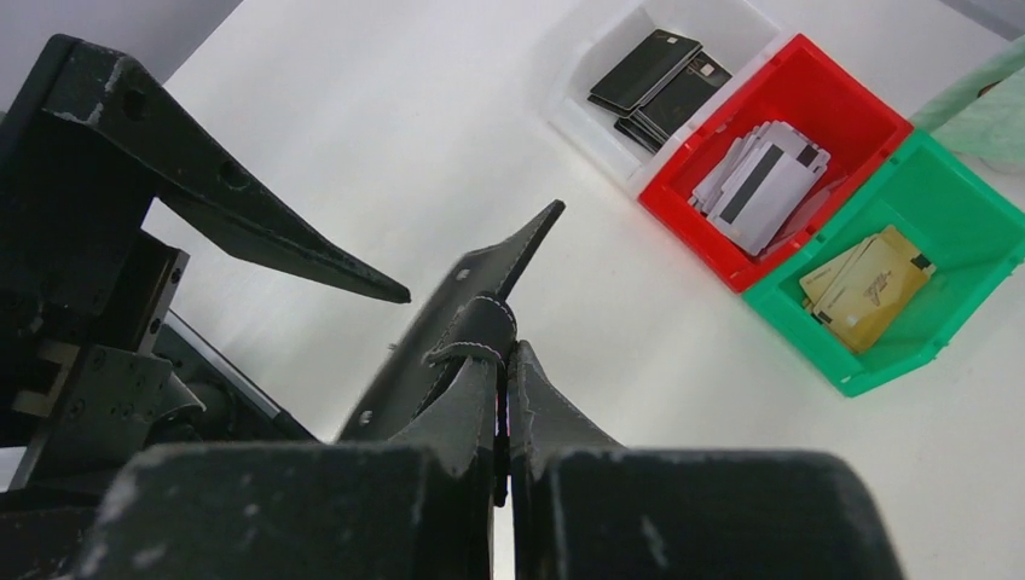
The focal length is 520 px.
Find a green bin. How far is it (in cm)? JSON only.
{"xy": [924, 193], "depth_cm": 42.9}
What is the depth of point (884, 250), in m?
0.45
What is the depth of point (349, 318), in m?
0.48
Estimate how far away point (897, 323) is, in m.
0.43
